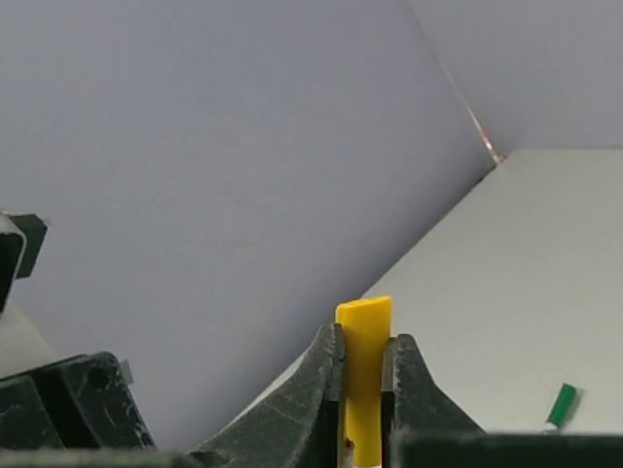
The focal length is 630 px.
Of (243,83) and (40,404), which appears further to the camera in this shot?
(243,83)

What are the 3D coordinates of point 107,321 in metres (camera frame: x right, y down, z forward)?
(-0.230, 0.102, 0.751)

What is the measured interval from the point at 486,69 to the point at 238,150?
349mm

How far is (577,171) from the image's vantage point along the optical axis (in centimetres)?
75.5

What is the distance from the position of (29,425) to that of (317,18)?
0.71 m

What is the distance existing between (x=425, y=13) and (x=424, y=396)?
2.757 feet

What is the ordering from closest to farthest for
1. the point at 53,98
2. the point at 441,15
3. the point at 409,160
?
1. the point at 53,98
2. the point at 441,15
3. the point at 409,160

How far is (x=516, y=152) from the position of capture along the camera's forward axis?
0.89 meters

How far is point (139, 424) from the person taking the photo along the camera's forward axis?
0.21 meters

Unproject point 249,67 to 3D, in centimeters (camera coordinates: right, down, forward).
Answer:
(-7.2, -20.0, 78.7)

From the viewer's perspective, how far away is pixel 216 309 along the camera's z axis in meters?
0.80

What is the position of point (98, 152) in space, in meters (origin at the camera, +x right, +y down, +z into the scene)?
(-0.229, -0.088, 0.727)

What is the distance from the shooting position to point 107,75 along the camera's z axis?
28.46 inches

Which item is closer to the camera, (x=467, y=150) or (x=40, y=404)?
(x=40, y=404)

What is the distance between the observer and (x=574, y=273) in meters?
0.60

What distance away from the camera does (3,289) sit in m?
0.21

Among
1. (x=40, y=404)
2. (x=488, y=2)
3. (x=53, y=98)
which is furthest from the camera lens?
(x=488, y=2)

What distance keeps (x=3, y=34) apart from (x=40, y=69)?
4.3 centimetres

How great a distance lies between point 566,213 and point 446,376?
25.1 cm

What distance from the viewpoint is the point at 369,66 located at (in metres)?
0.85

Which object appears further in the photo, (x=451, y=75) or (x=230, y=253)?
(x=451, y=75)

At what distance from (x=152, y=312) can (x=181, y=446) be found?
178mm

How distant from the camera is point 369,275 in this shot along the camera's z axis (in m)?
0.89
